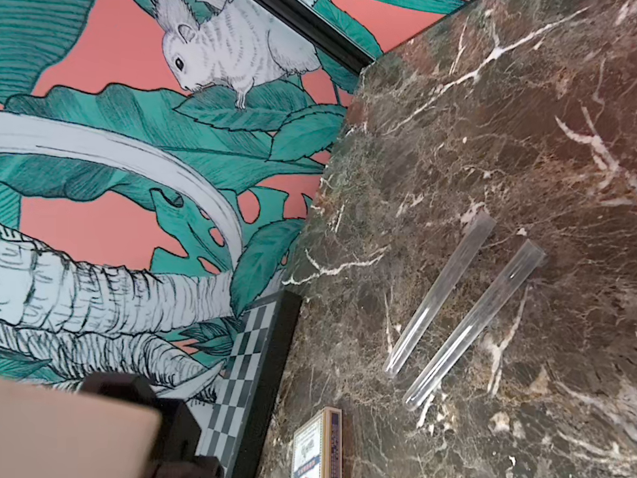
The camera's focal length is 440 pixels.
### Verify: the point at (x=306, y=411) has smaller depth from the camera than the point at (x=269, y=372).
yep

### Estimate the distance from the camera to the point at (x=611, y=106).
~9.9 inches

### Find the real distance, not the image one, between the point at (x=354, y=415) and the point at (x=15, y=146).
~19.9 inches

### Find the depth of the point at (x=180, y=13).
~27.0 inches

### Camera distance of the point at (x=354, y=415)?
~15.3 inches

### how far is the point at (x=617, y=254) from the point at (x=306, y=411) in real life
~13.9 inches

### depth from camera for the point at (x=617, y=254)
~8.4 inches

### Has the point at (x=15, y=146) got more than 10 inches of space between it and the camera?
yep

